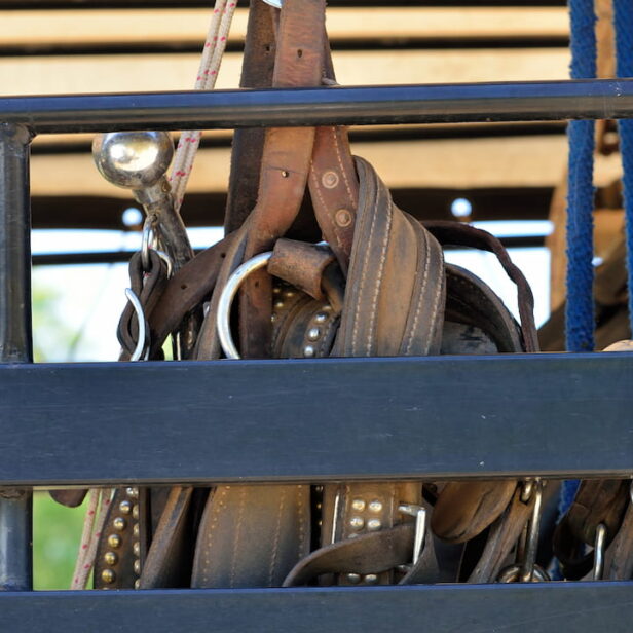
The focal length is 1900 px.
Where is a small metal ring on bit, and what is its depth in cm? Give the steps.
Pixel: (229, 301)
Opposite edges: (220, 345), (254, 256)
Size in pixels = √((254 - 220)² + (345 - 256)²) = 95 px
Actual size ≈ 7.5 cm
Depth = focal length × actual size / size in pixels = 1900 × 7.5 / 95 = 150.0 cm
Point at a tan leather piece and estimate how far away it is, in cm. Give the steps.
Pixel: (389, 280)
Opposite edges: (366, 162), (396, 354)
Size in pixels = √((396 - 366)² + (354 - 162)²) = 194 px
Actual size ≈ 15.2 cm
Depth = focal length × actual size / size in pixels = 1900 × 15.2 / 194 = 148.9 cm
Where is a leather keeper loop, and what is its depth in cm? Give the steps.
Pixel: (300, 265)
Opposite edges: (273, 250), (321, 276)
Size in pixels = √((321 - 273)² + (276 - 250)²) = 55 px
Actual size ≈ 4.3 cm
Depth = focal length × actual size / size in pixels = 1900 × 4.3 / 55 = 148.5 cm
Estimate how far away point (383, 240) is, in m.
1.497
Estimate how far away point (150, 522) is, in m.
1.537
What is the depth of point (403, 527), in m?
1.474
